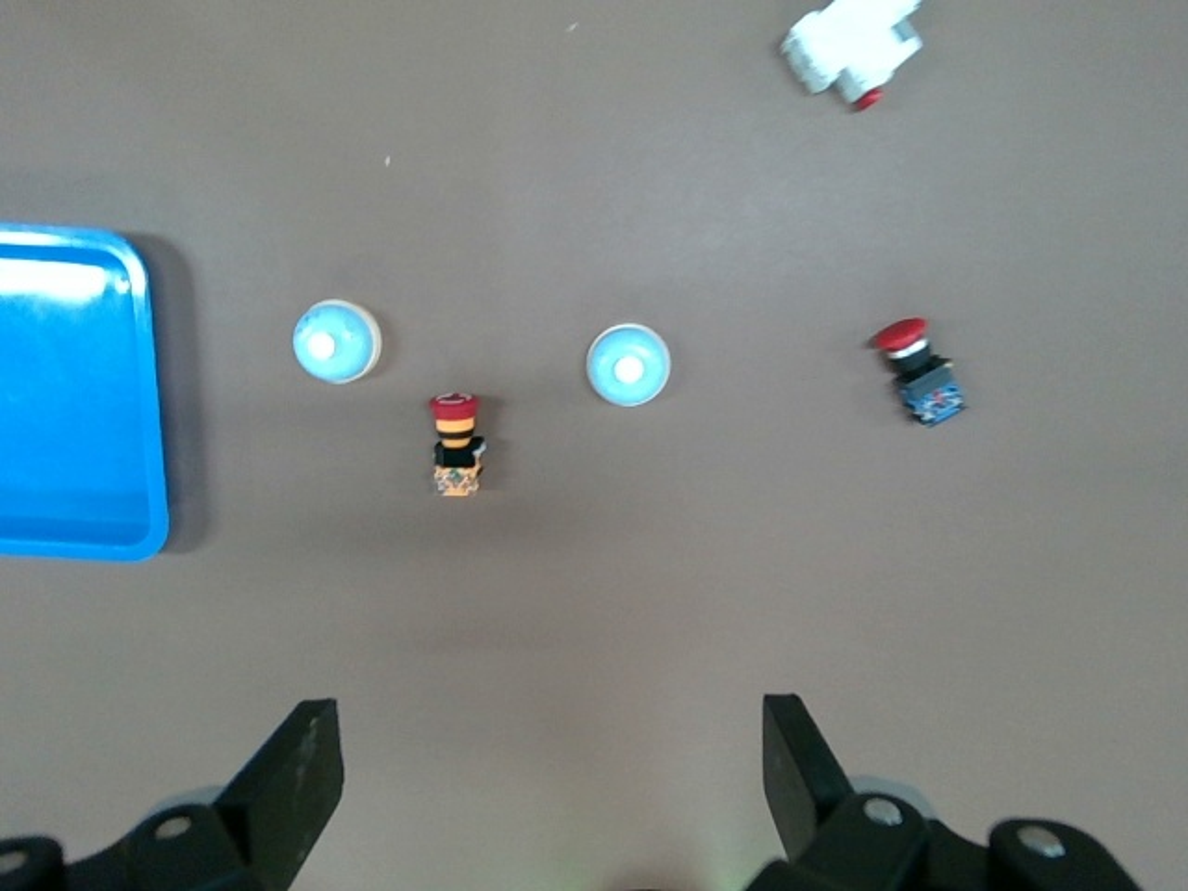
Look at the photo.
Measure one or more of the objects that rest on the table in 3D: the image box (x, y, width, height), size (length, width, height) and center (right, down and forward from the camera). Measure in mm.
- light blue round cap: [587, 323, 83, 84], [59, 59, 41], [25, -60, 547] mm
- light blue round cap: [293, 299, 89, 85], [58, 58, 41], [-193, -80, 551] mm
- small toy figurine: [874, 317, 91, 110], [82, 39, 27], [246, -56, 546] mm

